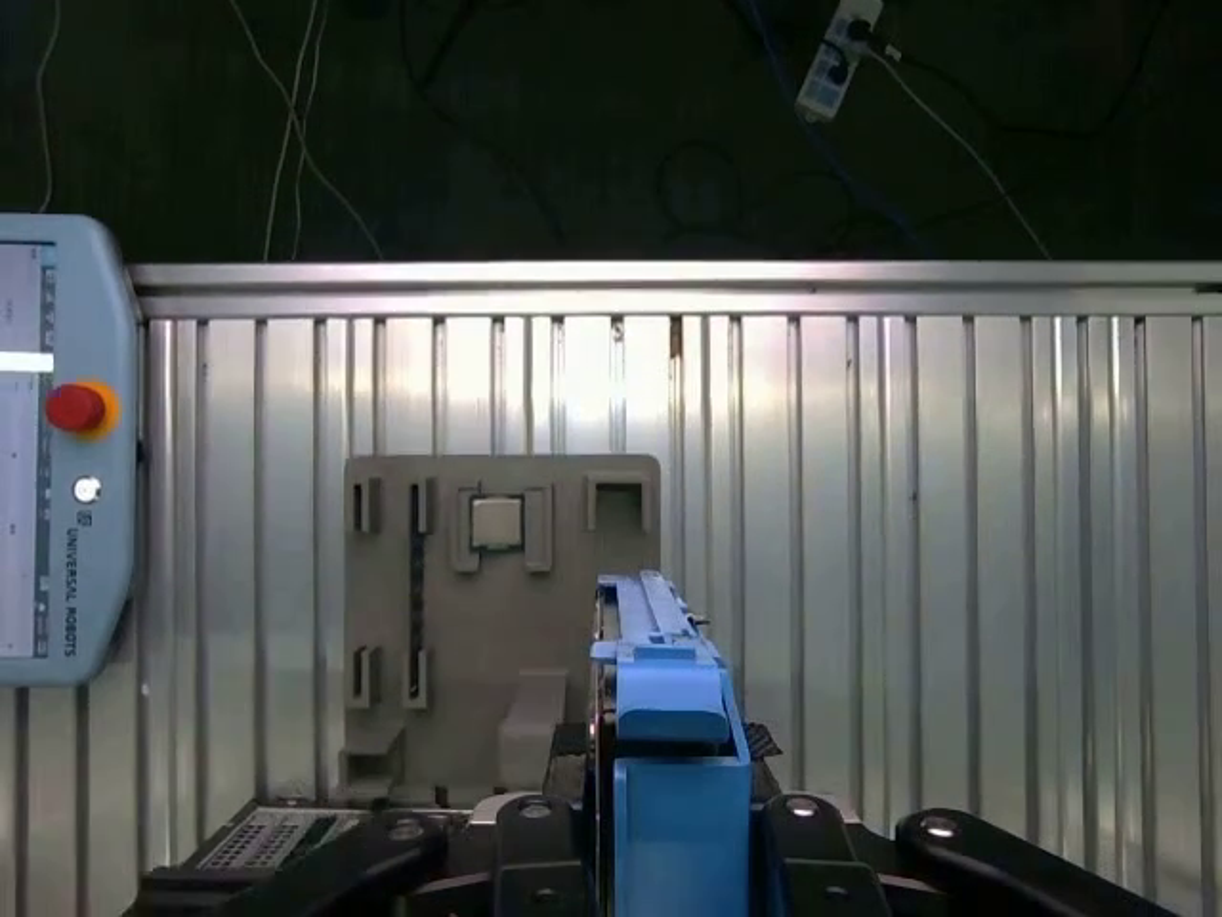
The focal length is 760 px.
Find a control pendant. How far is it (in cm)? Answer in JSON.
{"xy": [48, 480], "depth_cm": 47.1}
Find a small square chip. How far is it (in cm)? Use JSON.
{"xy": [499, 522], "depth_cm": 49.0}
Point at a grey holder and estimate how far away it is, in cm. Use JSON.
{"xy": [430, 612], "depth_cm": 49.7}
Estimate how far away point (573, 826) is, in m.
0.10
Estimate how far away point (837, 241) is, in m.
1.37
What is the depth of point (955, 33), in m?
1.38
